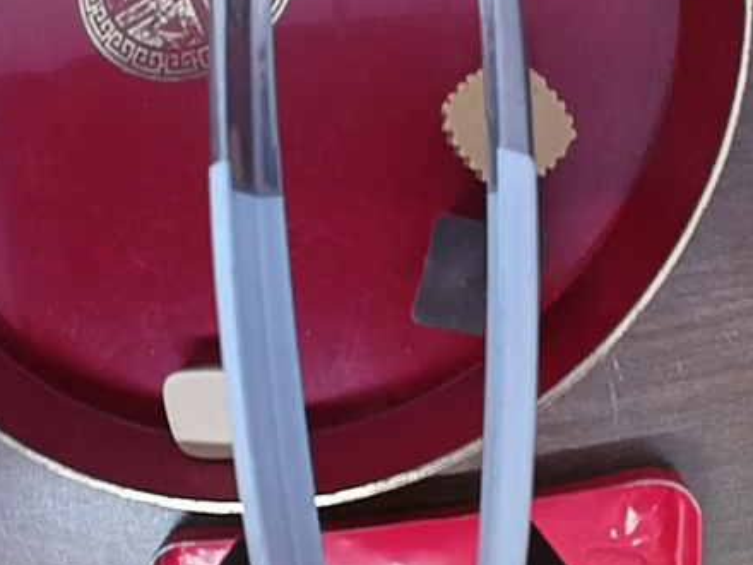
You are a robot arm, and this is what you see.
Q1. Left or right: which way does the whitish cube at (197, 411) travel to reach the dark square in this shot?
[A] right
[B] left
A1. [A]

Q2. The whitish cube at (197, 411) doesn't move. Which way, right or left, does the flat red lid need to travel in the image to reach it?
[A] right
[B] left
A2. [B]

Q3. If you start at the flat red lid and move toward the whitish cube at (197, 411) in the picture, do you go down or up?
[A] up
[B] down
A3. [A]

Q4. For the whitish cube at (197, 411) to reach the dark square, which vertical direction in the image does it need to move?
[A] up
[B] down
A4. [A]

